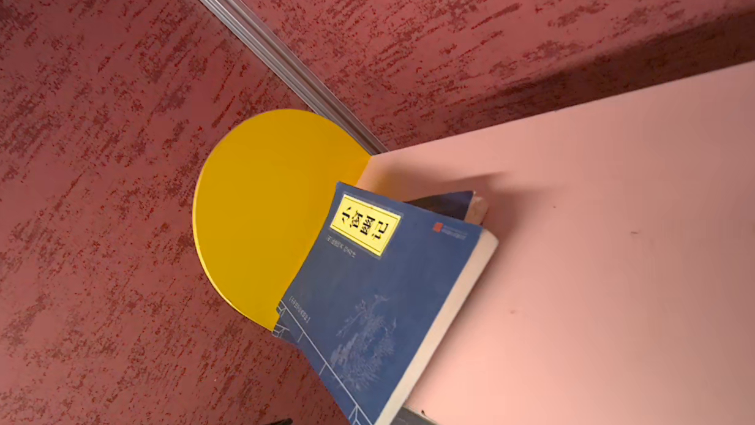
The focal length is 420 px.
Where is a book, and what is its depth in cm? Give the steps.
Position in the image: (394, 264)
Endpoints: (321, 378), (421, 208)
Size in pixels = √((421 - 321)² + (378 - 208)²) = 197 px
Actual size ≈ 12.6 cm
Distance = focal length · actual size / size in pixels = 420 · 12.6 / 197 = 26.9 cm
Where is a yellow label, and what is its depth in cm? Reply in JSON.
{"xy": [365, 223], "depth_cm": 32.5}
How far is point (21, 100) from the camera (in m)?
0.529
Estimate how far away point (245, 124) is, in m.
0.369
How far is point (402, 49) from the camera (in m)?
0.580
